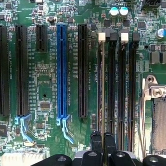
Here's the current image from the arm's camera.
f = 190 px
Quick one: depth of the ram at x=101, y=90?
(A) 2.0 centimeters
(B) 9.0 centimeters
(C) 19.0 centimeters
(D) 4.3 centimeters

C

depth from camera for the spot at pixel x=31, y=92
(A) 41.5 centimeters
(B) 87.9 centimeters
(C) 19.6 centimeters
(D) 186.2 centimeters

C

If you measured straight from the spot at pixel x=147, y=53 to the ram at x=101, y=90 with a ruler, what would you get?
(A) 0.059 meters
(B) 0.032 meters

A

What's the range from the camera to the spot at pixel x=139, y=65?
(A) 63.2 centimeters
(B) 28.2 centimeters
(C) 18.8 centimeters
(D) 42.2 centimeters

C

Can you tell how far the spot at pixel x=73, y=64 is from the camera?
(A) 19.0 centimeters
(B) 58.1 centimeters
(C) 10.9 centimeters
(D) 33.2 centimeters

A

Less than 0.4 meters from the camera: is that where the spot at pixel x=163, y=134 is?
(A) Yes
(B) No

A

